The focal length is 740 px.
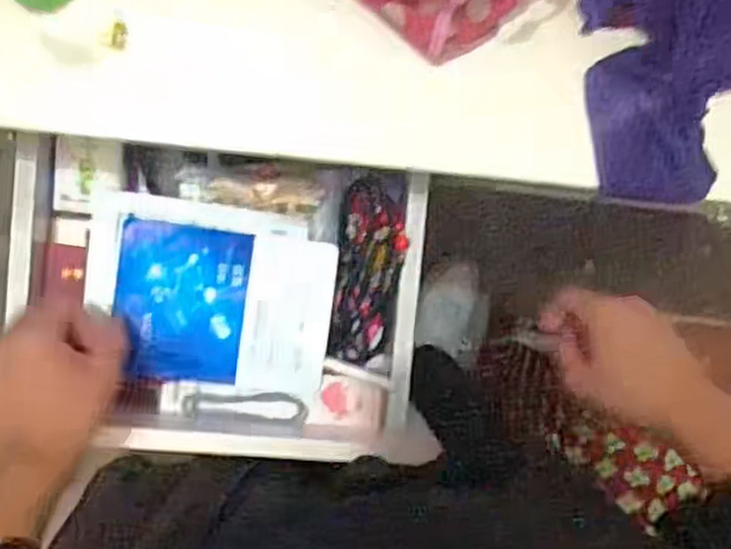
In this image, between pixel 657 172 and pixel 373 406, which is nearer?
pixel 657 172

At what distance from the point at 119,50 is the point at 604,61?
1.087ft

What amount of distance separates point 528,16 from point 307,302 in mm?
265

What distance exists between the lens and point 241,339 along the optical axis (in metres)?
0.580

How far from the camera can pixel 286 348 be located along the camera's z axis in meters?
0.577

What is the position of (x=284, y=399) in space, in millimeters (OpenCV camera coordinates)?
(-66, 102, 601)

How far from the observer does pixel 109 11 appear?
483 millimetres

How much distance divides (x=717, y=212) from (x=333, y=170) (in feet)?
1.108

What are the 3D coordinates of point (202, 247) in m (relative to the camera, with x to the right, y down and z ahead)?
(-0.125, -0.021, 0.565)

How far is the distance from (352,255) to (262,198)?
87 millimetres

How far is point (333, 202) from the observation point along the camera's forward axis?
60.4cm

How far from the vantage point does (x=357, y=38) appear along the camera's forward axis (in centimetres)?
52.5

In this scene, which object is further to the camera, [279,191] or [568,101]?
[279,191]

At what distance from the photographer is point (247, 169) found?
0.597 metres

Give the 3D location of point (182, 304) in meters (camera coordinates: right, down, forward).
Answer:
(-0.141, 0.023, 0.569)

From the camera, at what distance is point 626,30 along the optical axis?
1.691 feet

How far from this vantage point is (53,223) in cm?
60.7

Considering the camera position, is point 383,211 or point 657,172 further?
point 383,211

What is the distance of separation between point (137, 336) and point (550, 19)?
38.0cm

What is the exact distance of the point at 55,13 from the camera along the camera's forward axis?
0.472m

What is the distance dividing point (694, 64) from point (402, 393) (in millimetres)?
327
